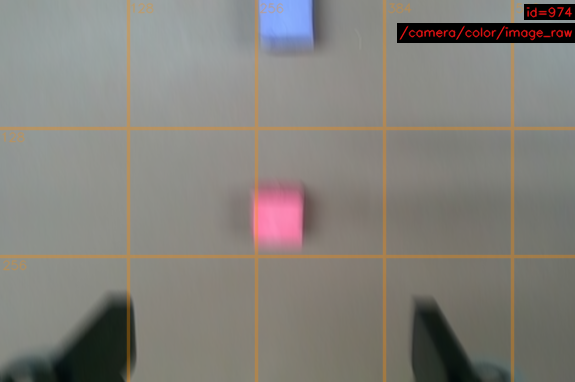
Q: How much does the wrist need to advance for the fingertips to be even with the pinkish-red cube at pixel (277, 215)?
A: 0.411 m
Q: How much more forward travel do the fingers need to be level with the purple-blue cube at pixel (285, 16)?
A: 0.393 m
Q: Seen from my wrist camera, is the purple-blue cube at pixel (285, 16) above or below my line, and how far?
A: 0.183 m up
